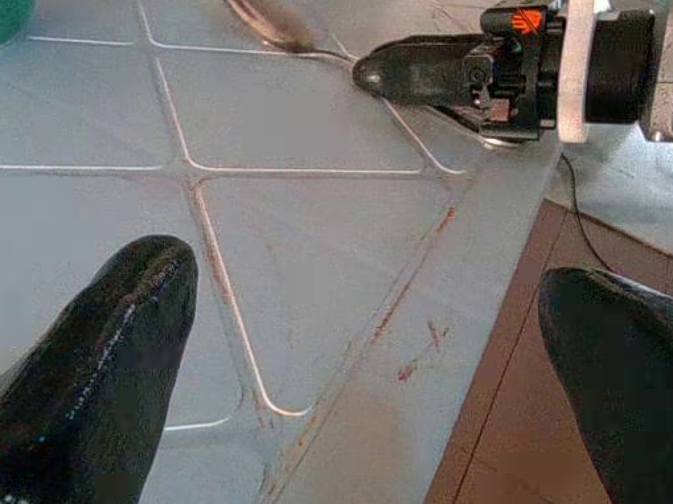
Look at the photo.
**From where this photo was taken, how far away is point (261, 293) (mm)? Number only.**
174

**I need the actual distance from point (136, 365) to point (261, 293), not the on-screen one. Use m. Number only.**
0.10

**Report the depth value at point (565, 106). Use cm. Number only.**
23

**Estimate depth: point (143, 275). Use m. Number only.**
0.08

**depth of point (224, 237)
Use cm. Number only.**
19

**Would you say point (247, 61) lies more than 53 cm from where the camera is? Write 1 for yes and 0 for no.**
0

